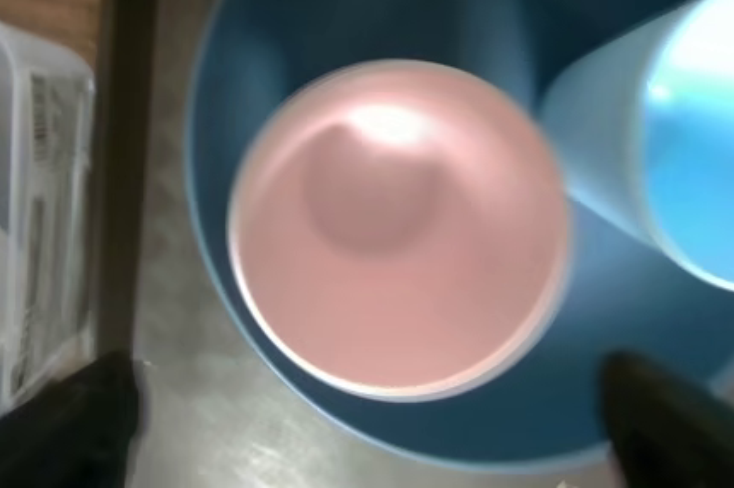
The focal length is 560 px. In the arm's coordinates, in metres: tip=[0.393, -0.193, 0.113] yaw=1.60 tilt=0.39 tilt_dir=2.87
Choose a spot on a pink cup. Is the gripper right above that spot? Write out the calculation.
Pink cup: pixel (359, 265)
Spot straight below the gripper: (344, 314)
Offset right in the image ≈ 0.004 m
Offset up in the image ≈ 0.010 m
Image right, in the arm's axes = (cos(yaw), sin(yaw)) = (cos(1.60), sin(1.60)) = (-0.029, 1.000)
Image up, in the arm's axes = (-sin(yaw), cos(yaw)) = (-1.000, -0.029)
Move = offset right * image right + offset up * image up = 0.004 * (-0.029, 1.000) + 0.010 * (-1.000, -0.029) = (-0.010, 0.004) m
Target = tip + move = (0.393, -0.193) + (-0.010, 0.004) = (0.383, -0.189) m
Length of the move = sqrt((-0.010)^2 + 0.004^2) = 0.011 m
Lined up (within 0.02 m)? 0.011 < 0.02, so yes
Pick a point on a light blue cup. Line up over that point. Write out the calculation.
Light blue cup: pixel (728, 118)
Spot straight below the gripper: (344, 314)
Offset right in the image ≈ 0.121 m
Offset up in the image ≈ 0.047 m
Image right, in the arm's axes = (cos(yaw), sin(yaw)) = (cos(1.60), sin(1.60)) = (-0.029, 1.000)
Image up, in the arm's axes = (-sin(yaw), cos(yaw)) = (-1.000, -0.029)
Move = offset right * image right + offset up * image up = 0.121 * (-0.029, 1.000) + 0.047 * (-1.000, -0.029) = (-0.051, 0.120) m
Target = tip + move = (0.393, -0.193) + (-0.051, 0.120) = (0.342, -0.073) m
Length of the move = sqrt((-0.051)^2 + 0.120^2) = 0.130 m
Lined up before moving (within 0.02 m)? 0.130 >= 0.02, so no
